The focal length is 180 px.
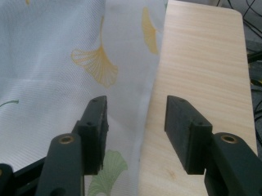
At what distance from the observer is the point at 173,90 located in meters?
0.257

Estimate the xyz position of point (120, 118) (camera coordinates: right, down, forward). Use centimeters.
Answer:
(-1.3, 2.4, 21.6)

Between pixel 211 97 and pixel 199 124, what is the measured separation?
0.197 m

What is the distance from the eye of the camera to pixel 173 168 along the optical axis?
191 millimetres

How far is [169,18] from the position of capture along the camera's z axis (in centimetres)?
37.3

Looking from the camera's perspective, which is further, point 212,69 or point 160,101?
point 212,69

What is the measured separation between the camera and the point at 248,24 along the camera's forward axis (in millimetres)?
1553

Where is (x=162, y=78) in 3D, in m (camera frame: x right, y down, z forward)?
(0.047, -0.029, 0.269)

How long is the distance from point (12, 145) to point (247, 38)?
67.11 inches

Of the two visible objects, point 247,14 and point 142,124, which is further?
point 247,14

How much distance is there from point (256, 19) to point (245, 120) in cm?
180.9

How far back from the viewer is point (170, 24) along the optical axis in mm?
360

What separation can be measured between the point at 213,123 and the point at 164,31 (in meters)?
0.201

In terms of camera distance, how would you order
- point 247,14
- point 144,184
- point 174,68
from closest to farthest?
point 144,184
point 174,68
point 247,14

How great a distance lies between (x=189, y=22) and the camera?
0.367 metres

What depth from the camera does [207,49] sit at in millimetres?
316

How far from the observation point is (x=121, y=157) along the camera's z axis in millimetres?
193

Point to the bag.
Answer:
[28,61]
